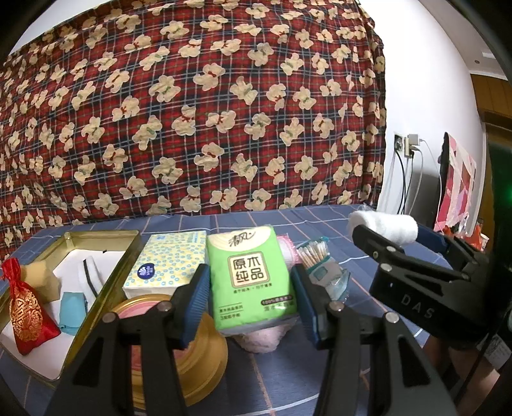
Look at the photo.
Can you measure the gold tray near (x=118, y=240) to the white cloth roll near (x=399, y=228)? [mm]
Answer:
The gold tray near (x=118, y=240) and the white cloth roll near (x=399, y=228) sit about 409 millimeters from each other.
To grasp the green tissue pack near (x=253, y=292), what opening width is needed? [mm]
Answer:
The true width of the green tissue pack near (x=253, y=292) is 45 millimeters.
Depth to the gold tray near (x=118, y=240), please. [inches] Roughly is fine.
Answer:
The gold tray near (x=118, y=240) sits 12 inches from the camera.
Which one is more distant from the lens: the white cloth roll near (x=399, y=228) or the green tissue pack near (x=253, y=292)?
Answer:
Of the white cloth roll near (x=399, y=228) and the green tissue pack near (x=253, y=292), the one sitting further away is the white cloth roll.
